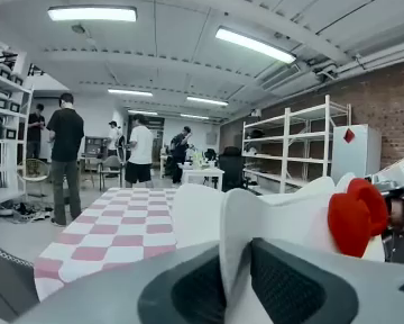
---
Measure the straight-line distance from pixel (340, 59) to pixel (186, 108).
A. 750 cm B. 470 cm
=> B.
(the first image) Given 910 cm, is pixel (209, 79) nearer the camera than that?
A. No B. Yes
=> B.
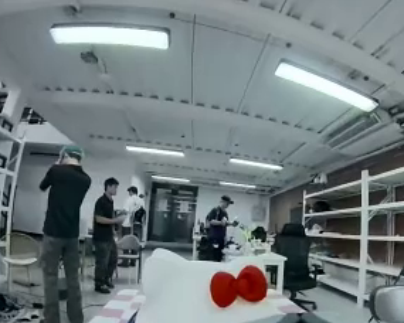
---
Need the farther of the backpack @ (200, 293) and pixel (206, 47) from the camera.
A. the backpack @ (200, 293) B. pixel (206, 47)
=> B.
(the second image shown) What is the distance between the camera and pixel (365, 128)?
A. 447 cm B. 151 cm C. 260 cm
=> C.
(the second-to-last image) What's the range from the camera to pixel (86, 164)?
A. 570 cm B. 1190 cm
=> A.
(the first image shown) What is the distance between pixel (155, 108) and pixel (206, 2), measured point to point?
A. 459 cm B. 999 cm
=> A.
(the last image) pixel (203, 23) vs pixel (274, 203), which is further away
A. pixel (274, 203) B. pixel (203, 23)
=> A.
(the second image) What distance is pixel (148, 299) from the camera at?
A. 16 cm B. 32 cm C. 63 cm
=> B.
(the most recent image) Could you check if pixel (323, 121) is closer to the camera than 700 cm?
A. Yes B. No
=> A.
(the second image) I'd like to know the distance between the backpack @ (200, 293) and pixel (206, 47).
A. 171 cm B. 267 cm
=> B.
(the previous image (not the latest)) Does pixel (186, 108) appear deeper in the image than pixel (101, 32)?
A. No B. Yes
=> B.
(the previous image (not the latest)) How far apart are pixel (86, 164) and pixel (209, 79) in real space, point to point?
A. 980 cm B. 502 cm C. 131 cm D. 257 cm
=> B.
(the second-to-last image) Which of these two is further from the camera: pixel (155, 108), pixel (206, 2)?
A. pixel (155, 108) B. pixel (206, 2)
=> A.
